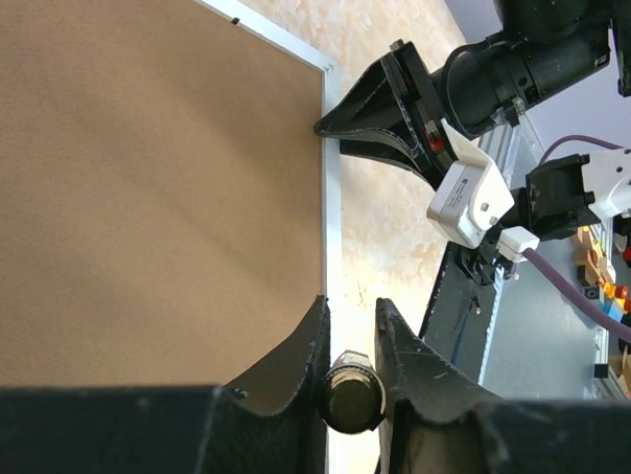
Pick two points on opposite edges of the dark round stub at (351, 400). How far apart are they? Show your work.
Real span ≈ 1.4 cm
Edge pixels: (351, 367), (351, 433)
Span in pixels = 433 − 367 = 66 px
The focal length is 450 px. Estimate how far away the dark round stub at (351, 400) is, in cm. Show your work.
Distance from the camera = focal length × real span / span in pixels = 450 × 1.4 / 66 = 9.5 cm
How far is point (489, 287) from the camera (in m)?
0.602
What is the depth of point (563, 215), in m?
0.514
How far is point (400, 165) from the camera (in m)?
0.375
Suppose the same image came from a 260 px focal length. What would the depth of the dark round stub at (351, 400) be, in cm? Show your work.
Distance from the camera = focal length × real span / span in pixels = 260 × 1.4 / 66 = 5.5 cm
